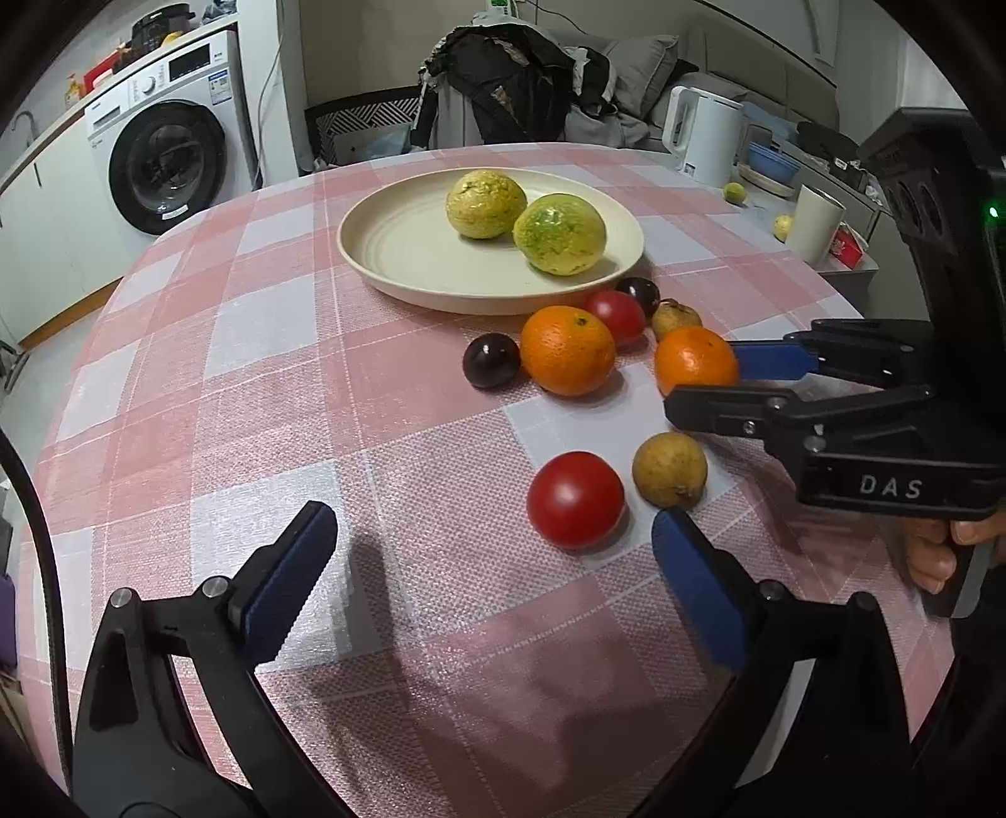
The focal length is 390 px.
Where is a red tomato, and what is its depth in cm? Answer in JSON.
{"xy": [576, 499], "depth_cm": 11.3}
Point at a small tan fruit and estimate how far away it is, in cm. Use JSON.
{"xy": [668, 469], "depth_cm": 12.3}
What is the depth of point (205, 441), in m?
0.15
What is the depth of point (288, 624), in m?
0.07
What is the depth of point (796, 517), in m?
0.13
